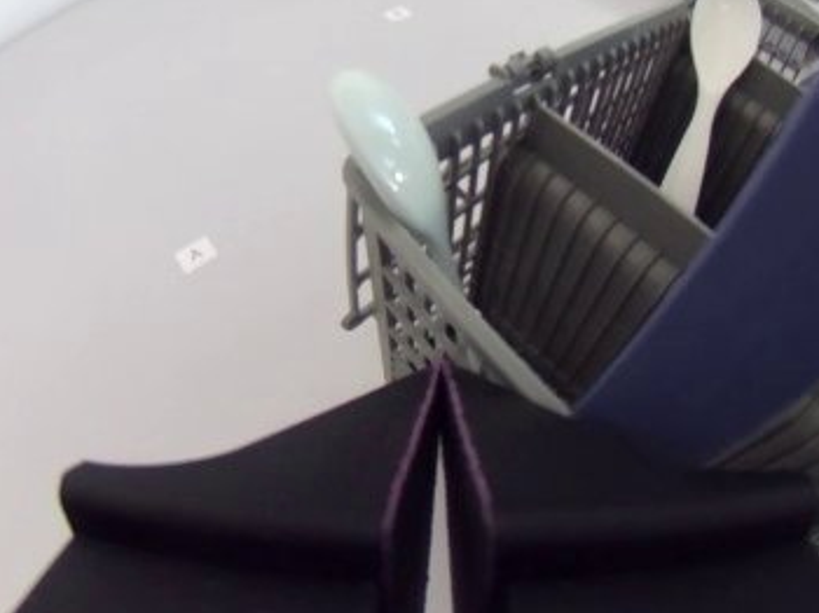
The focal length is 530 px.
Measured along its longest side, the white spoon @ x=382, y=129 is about 4 cm.
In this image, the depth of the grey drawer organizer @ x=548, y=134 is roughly 13 cm.
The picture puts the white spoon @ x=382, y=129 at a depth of 9 cm.
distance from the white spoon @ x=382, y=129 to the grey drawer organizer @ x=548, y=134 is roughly 6 cm
